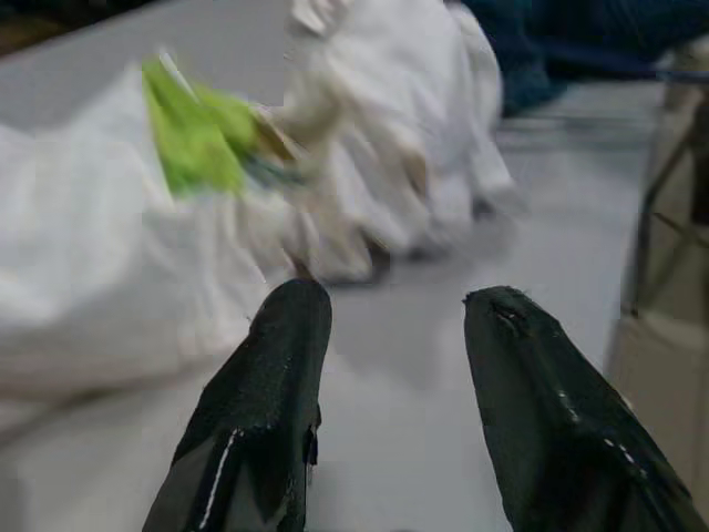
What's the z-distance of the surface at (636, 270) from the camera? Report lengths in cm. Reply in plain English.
It's about 24.0 cm away.
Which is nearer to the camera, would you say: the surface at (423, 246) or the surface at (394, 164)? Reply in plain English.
the surface at (394, 164)
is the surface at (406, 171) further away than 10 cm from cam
Yes.
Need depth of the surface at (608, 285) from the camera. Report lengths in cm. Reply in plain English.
22.9 cm, roughly.
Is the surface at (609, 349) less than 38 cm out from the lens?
Yes.
